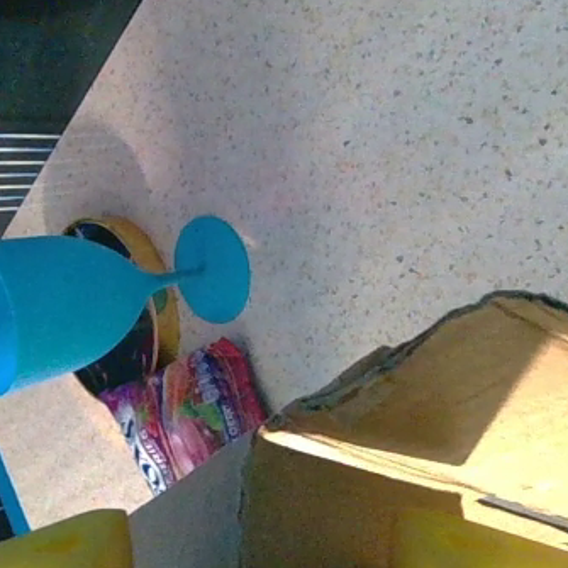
Query: If the robot's rightward approach in the camera view was meant to end in line with the blue goblet, which error did it make, overshot or stopped short?
Result: overshot
Query: Dragging the blue goblet to the left in the image: away from the centre or toward the centre?
Result: away from the centre
